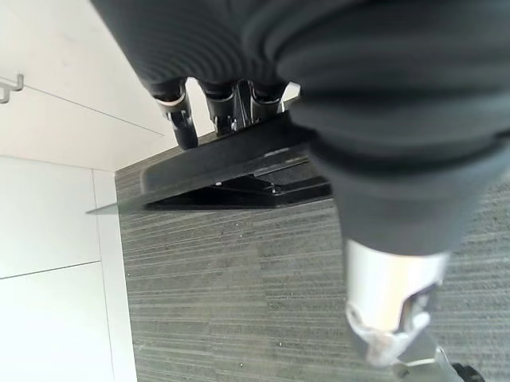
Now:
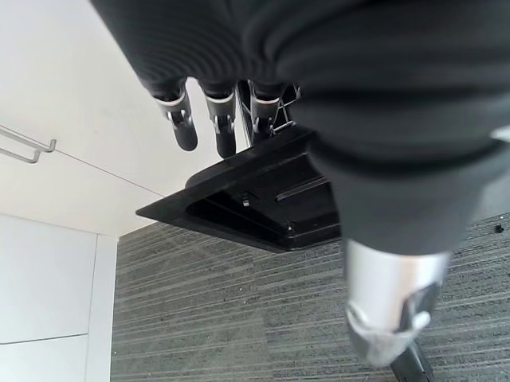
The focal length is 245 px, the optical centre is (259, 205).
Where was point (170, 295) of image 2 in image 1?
[171, 227]
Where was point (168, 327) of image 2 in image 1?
[173, 255]
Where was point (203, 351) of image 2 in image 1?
[205, 275]
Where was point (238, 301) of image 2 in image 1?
[235, 235]
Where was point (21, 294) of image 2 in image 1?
[30, 231]
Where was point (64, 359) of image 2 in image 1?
[83, 282]
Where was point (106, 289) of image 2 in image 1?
[111, 222]
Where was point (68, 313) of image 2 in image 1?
[78, 245]
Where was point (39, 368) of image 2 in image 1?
[61, 291]
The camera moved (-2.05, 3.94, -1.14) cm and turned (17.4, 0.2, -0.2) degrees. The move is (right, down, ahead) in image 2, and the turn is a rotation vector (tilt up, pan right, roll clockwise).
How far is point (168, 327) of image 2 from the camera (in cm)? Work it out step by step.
Same point in image 1: (173, 255)
Lens distortion: small
Corrected for the turn = (173, 255) rotated by (-17.4, -0.2, 0.2) degrees = (161, 340)
Disparity in y = 340 - 327 = 13 px
Pixels from centre = 340 - 205 = 135 px
Depth = (focal length · move down - pixels from centre · move ahead) / disparity = (245 · 3.94 - 135 · (-1.14)) / 13 = (965.3 - (-153.9)) / 13 = 1119.2 / 13 = 86.1 cm
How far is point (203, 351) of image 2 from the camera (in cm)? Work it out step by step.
Same point in image 1: (205, 275)
Lens distortion: small
Corrected for the turn = (205, 275) rotated by (-17.4, -0.2, 0.2) degrees = (195, 366)
Disparity in y = 366 - 351 = 15 px
Pixels from centre = 366 - 205 = 161 px
Depth = (focal length · move down - pixels from centre · move ahead) / disparity = (245 · 3.94 - 161 · (-1.14)) / 15 = (965.3 - (-183.54)) / 15 = 1148.84 / 15 = 76.6 cm
